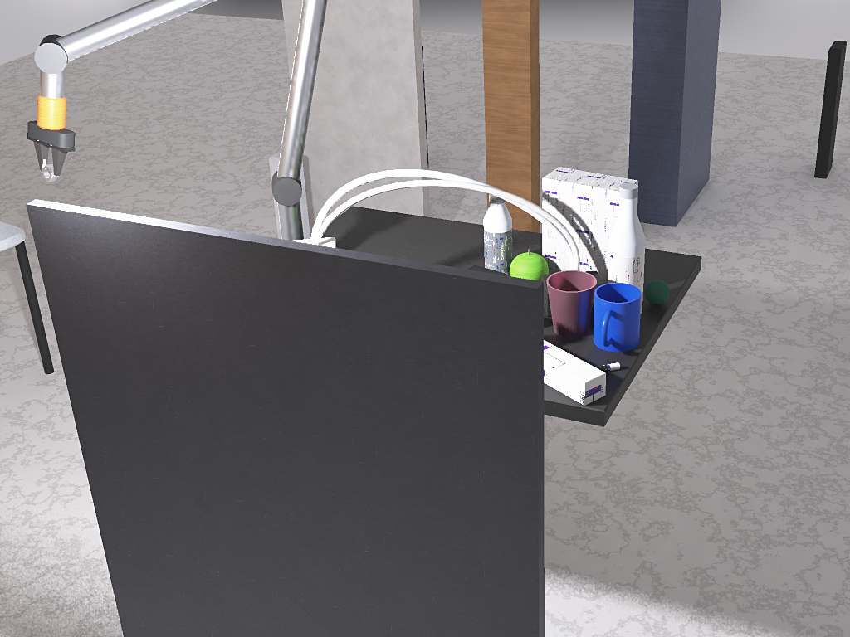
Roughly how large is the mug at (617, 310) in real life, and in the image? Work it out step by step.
True size: about 11.6 cm
Edge pixels: (617, 283), (617, 351)
Size in pixels = 351 - 283 = 68 px
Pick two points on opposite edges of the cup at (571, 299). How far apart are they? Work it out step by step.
True size: about 11.5 cm
Edge pixels: (571, 270), (571, 337)
Size in pixels = 337 - 270 = 67 px
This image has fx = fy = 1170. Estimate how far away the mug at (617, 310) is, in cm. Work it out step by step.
Depth = focal length * true size / size in pixels = 1170 * 11.6 / 68 = 199.6 cm
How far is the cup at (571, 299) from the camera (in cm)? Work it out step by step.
Depth = focal length * true size / size in pixels = 1170 * 11.5 / 67 = 200.8 cm
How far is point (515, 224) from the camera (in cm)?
388.9
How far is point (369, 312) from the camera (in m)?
1.48
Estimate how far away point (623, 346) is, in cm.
190.4
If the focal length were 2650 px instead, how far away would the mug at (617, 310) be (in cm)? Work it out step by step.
Depth = focal length * true size / size in pixels = 2650 * 11.6 / 68 = 452.1 cm
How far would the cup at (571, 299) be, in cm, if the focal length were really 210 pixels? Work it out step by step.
Depth = focal length * true size / size in pixels = 210 * 11.5 / 67 = 36.0 cm
